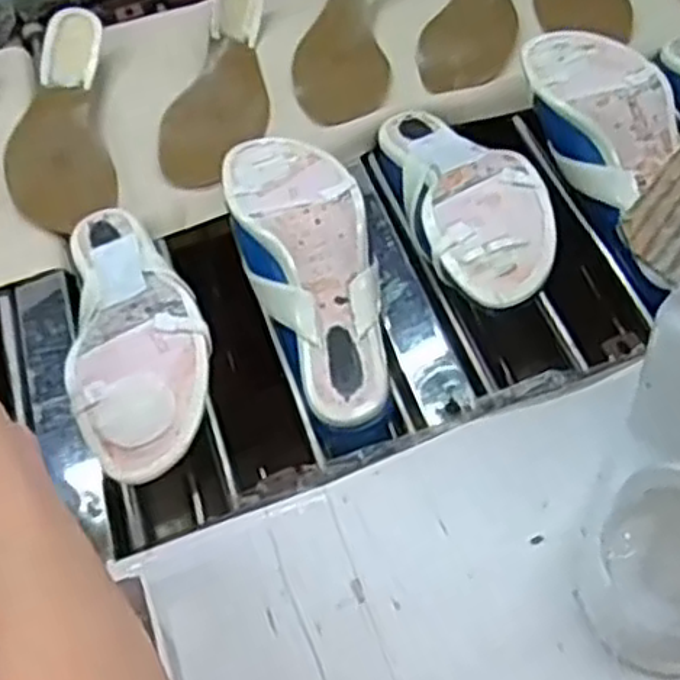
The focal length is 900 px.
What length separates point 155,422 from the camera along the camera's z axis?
595mm

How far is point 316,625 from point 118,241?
0.343m

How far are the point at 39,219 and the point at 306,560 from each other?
41.8 cm

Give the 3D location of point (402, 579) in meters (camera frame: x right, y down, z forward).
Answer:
(0.038, 0.142, 0.545)

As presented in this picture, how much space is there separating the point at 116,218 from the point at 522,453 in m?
0.377

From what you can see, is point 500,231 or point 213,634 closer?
point 213,634

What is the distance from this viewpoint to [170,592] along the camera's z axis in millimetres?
557

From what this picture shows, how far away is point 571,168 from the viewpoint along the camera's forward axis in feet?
2.350

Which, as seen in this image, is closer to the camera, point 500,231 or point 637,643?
point 637,643

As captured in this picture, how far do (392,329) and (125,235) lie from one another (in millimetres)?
223

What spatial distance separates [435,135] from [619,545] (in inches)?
15.20

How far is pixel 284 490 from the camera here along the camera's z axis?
0.610 meters

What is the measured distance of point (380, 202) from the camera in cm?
76.9

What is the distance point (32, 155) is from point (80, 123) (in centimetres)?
5.5

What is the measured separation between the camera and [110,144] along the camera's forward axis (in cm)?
85.9

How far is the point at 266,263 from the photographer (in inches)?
26.74

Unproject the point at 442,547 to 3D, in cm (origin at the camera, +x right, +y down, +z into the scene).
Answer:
(6.3, 12.5, 55.2)

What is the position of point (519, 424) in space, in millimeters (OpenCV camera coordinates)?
(117, 55, 584)

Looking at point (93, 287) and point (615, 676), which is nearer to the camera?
point (615, 676)

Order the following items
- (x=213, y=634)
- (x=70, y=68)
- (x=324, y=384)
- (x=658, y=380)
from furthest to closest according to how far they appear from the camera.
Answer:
1. (x=70, y=68)
2. (x=324, y=384)
3. (x=213, y=634)
4. (x=658, y=380)

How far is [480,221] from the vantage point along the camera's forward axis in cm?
63.8

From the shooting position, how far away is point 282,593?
0.552m

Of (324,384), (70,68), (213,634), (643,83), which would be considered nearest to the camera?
(213,634)
